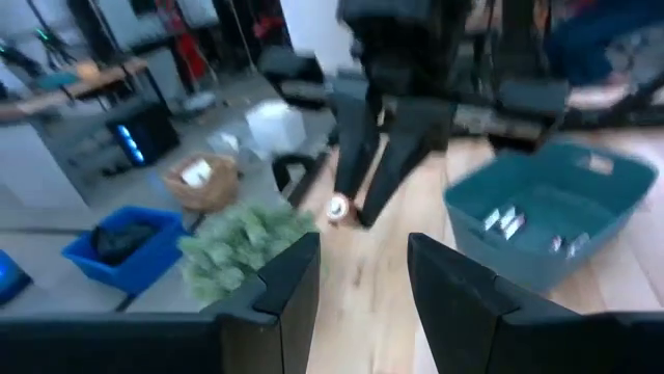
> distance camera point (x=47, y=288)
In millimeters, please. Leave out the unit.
2002
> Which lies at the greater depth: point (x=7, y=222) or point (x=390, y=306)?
point (x=7, y=222)
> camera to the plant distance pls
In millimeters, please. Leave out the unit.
329
